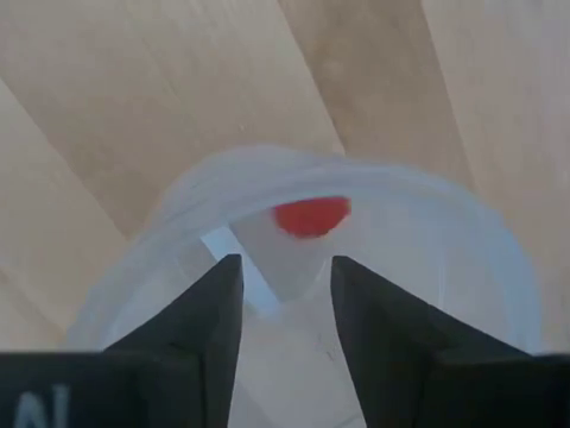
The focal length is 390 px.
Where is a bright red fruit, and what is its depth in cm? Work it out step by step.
Position in the image: (310, 216)
Edges: (277, 225), (350, 210)
Span in the image = √((350 − 277)² + (225 − 210)²) = 75 px
Physical span ≈ 3.1 cm
Distance from the camera = focal length × physical span / span in the image = 390 × 3.1 / 75 = 16.1 cm
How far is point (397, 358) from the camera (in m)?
0.067
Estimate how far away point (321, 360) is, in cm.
19.2
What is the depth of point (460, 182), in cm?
17.0
